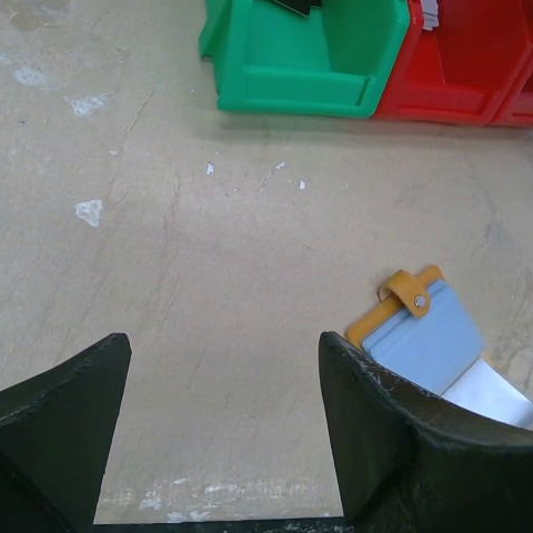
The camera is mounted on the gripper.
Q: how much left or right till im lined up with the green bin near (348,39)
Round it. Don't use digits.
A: right by nine centimetres
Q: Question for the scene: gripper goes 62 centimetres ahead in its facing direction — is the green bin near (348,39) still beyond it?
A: no
